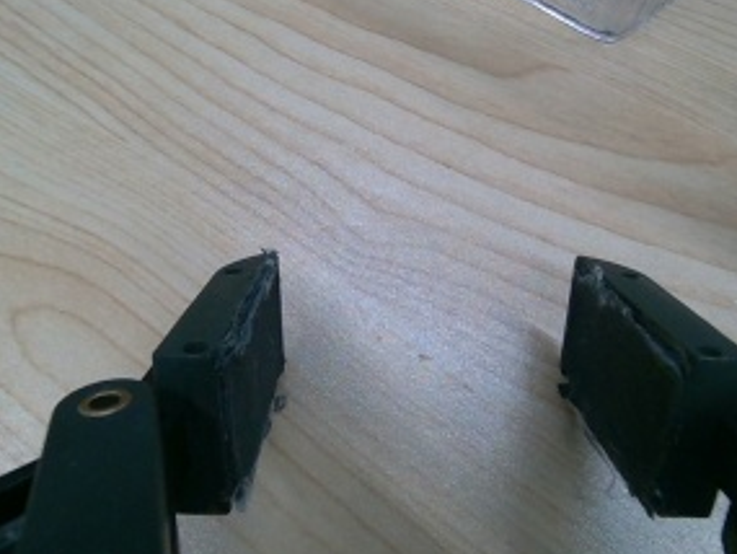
farther item, pixel <671, 493> vs pixel <115, 86>	pixel <115, 86>
pixel <371, 112> camera depth (inches)	5.5
estimated depth of pixel <722, 270> (inches)	4.6
camera-to-pixel <694, 358> distance (inches)	2.6
